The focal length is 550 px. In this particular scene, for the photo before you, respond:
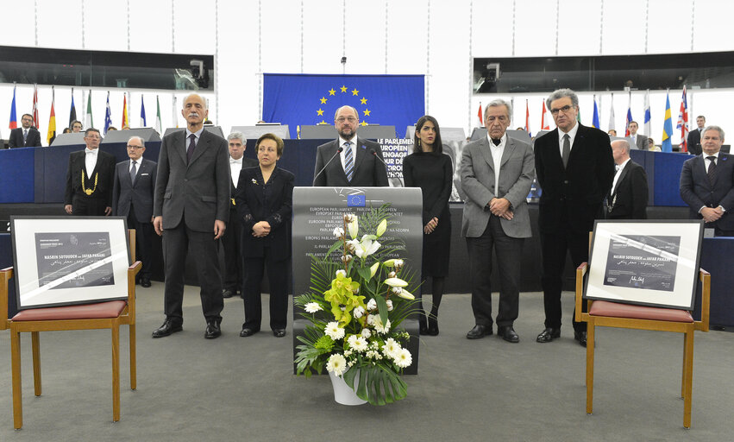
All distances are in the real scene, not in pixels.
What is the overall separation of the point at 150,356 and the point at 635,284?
9.05ft

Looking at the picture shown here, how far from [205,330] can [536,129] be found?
12.2 m

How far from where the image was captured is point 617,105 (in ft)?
48.4

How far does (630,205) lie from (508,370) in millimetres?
2265

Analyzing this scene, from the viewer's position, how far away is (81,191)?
20.2 feet

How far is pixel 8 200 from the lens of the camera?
7.62 m

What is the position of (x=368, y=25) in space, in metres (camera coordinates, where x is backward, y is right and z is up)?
(-15.09, 0.05, 5.40)

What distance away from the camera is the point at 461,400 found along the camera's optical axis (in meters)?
2.61

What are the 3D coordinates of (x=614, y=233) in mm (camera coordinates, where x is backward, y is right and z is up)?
(-2695, 1223, -62)

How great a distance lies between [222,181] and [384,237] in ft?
5.32

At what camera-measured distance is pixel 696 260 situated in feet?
8.13

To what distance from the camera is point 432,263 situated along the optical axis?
3.96 meters

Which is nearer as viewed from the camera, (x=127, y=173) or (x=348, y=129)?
(x=348, y=129)

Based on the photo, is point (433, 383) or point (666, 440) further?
point (433, 383)

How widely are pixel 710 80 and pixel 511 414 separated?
14821mm

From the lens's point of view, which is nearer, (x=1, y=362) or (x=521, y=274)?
(x=1, y=362)

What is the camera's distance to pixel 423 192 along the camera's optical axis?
12.9 ft

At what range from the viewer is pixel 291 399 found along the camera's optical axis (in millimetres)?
2613

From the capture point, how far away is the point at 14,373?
2232mm

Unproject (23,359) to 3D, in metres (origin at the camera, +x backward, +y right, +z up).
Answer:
(-3.19, -2.01, -0.81)

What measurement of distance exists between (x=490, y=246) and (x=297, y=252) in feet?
5.26

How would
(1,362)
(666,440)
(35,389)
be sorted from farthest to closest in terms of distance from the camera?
(1,362) > (35,389) > (666,440)

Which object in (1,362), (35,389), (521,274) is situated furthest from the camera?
(521,274)
